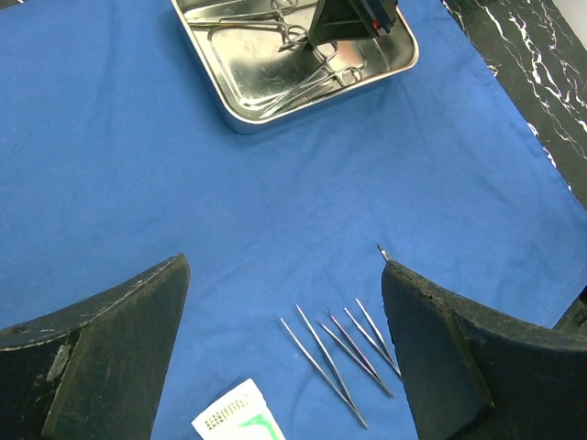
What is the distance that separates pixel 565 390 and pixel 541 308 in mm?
483

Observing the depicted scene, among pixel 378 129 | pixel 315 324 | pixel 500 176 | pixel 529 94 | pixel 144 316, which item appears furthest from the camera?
pixel 529 94

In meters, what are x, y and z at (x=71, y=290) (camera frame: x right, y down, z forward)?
(-0.174, 0.054, 0.287)

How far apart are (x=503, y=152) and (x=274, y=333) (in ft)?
1.237

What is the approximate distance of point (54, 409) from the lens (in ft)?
0.218

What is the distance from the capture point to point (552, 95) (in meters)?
0.531

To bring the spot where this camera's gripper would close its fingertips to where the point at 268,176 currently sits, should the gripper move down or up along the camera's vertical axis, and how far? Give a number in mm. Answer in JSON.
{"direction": "up", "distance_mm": 65}

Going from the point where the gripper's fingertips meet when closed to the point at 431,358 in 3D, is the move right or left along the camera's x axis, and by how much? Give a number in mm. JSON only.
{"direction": "right", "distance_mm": 41}

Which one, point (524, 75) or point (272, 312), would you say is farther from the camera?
point (524, 75)

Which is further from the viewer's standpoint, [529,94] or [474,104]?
[529,94]

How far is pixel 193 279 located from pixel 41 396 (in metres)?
0.260

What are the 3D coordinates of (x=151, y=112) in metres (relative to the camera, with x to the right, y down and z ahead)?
(-0.126, -0.103, 0.335)

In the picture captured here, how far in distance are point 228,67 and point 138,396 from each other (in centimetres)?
33.9

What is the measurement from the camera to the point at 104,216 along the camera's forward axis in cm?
30.5

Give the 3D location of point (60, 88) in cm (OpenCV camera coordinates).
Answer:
(-19.8, -11.8, 31.3)

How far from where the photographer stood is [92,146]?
0.312 m

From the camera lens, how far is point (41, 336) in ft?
0.226

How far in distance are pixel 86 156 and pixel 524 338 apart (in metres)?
0.335

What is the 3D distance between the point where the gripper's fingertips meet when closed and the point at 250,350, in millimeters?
201

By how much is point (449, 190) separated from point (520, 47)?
28.7 cm

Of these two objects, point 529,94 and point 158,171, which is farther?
point 529,94

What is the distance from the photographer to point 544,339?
0.068 metres

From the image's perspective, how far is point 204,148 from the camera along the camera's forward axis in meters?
0.344

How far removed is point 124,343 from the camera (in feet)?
0.307

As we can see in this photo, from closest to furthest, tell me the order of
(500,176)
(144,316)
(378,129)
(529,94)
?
(144,316) < (378,129) < (500,176) < (529,94)

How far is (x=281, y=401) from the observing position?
1.061 ft

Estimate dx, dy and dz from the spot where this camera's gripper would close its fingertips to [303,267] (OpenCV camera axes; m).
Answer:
(0.018, 0.025, 0.204)
